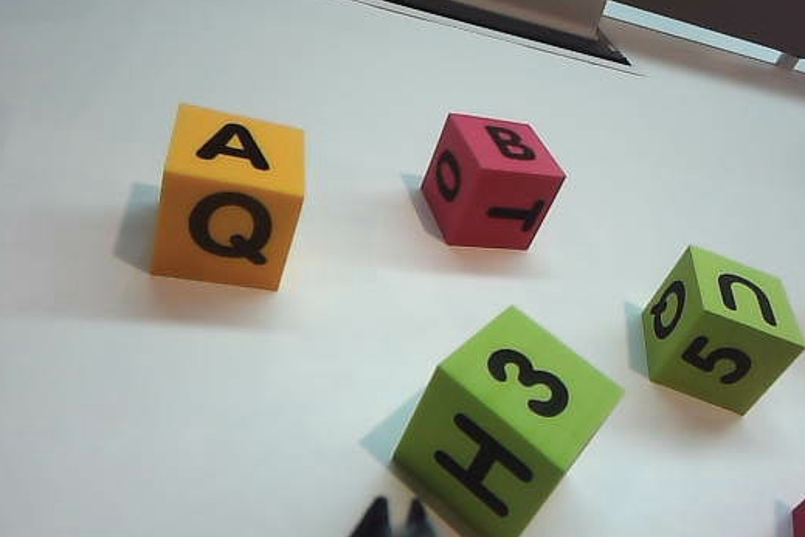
**Question:** In the image, which direction should the cube located at (722,328) be nudged to increase its distance from the block located at (231,180), right or left?
**Answer:** Right

**Question:** Moving sideways at a steady speed, the cube located at (722,328) would exit the picture slowest by heading which way, right or left?
**Answer:** Left

**Question:** If paint floods the photo upward from the bottom, does the block located at (231,180) stay clear of it longer than the cube located at (722,328)?
**Answer:** Yes

